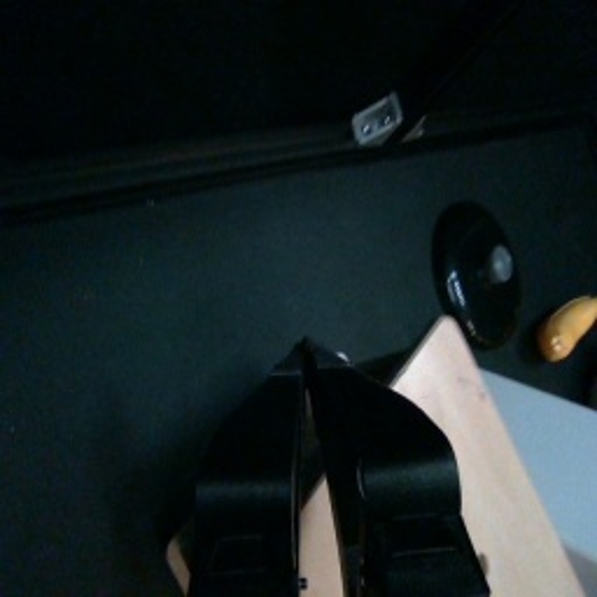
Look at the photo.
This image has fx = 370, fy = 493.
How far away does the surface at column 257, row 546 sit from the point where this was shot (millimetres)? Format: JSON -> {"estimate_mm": 69}
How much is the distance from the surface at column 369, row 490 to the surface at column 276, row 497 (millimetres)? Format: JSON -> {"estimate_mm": 18}
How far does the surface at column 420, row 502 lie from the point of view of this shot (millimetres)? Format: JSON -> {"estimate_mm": 71}
